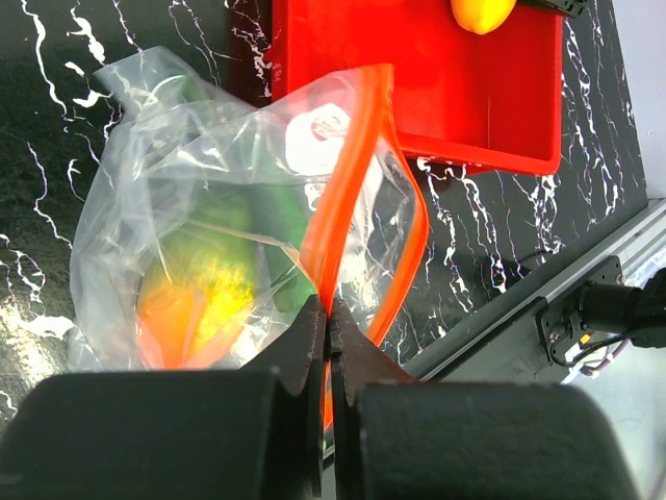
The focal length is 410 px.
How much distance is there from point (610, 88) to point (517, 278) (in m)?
0.340

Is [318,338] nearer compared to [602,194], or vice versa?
[318,338]

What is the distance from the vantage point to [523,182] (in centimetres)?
49.2

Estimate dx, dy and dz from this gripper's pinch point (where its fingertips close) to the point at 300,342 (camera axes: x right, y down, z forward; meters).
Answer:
(-0.007, 0.003, -0.048)

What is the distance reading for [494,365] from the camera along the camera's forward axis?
1.543 ft

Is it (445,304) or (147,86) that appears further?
(445,304)

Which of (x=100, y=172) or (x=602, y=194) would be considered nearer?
(x=100, y=172)

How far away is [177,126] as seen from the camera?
27.3cm

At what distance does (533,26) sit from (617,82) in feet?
0.936

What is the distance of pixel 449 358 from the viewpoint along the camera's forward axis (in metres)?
0.443

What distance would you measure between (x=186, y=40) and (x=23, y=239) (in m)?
0.178

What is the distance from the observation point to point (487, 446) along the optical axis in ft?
0.104

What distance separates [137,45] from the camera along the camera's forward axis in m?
0.283

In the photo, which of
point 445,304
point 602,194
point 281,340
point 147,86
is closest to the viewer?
point 281,340

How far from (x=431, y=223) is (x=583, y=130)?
12.21 inches

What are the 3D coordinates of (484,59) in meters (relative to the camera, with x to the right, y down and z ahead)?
(0.168, -0.217, 0.450)

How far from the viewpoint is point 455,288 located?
1.441ft

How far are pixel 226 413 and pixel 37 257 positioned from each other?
0.944ft

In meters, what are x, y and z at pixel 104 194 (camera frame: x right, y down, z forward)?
(-0.152, -0.039, 0.266)

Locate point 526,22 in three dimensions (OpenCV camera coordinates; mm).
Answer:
(199, -240, 417)

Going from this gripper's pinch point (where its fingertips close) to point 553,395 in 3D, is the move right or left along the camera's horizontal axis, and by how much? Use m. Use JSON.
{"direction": "right", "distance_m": 0.021}

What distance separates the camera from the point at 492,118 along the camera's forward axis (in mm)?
452

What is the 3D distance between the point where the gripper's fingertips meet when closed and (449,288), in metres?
0.311

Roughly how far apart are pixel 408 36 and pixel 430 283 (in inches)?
9.70

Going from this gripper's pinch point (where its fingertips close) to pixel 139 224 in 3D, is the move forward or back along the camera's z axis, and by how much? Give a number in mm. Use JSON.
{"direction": "forward", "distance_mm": 108}

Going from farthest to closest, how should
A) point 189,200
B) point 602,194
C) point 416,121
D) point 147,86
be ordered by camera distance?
point 602,194, point 416,121, point 147,86, point 189,200

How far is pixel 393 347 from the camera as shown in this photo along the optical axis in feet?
1.310
